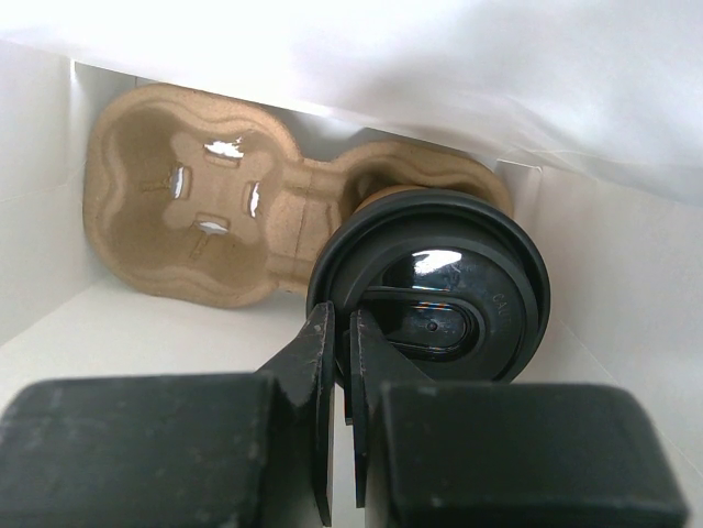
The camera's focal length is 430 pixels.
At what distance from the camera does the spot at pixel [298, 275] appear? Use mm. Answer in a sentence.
The spot at pixel [298, 275] has a depth from the camera of 227mm.
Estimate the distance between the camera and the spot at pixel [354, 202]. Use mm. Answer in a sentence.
The spot at pixel [354, 202] has a depth from the camera of 228mm.
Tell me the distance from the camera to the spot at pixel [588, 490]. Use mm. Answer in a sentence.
Relative to the camera, the spot at pixel [588, 490] sits at a depth of 29mm.
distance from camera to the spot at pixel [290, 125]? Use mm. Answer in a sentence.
The spot at pixel [290, 125] has a depth from the camera of 242mm.
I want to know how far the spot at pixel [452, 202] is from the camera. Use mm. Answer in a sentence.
From where the picture was taken, the spot at pixel [452, 202] is about 143mm away.
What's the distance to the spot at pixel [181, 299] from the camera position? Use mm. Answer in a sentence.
Judging by eye, the spot at pixel [181, 299] is 249mm from the camera.
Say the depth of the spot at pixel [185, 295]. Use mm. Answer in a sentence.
In camera coordinates, the spot at pixel [185, 295] has a depth of 245mm.
